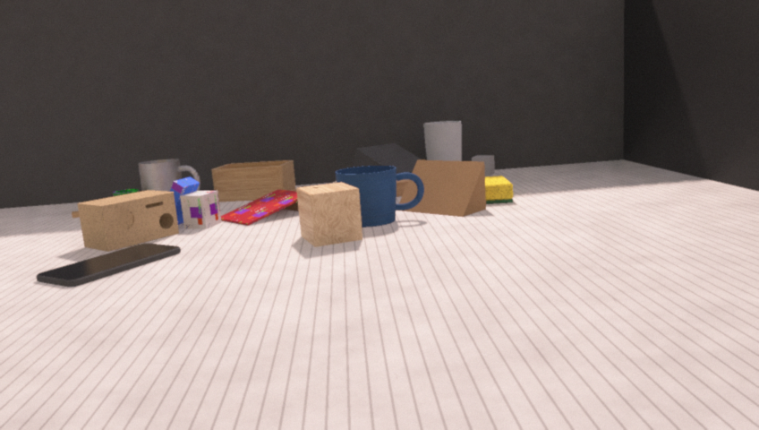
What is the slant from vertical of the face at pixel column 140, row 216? approx. 0 degrees
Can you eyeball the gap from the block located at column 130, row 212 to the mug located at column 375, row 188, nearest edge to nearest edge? approx. 24 centimeters
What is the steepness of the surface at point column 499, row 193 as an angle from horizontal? approx. 88 degrees
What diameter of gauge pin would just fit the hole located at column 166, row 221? approx. 2 centimeters
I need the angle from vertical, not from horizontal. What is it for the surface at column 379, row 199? approx. 5 degrees
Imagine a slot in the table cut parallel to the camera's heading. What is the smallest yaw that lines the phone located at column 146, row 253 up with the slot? approx. 32 degrees
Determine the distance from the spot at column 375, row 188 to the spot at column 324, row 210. approx. 11 centimeters
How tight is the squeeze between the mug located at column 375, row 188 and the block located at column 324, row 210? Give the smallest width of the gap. approx. 1 centimeter
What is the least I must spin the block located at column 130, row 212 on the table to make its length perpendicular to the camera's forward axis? approx. 52 degrees
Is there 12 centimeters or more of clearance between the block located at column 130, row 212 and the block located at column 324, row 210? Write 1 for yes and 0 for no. 1
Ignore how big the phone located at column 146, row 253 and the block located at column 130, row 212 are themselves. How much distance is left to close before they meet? approx. 4 centimeters
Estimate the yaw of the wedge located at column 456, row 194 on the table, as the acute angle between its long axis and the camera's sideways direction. approx. 42 degrees
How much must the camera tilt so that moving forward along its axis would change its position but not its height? approx. 11 degrees
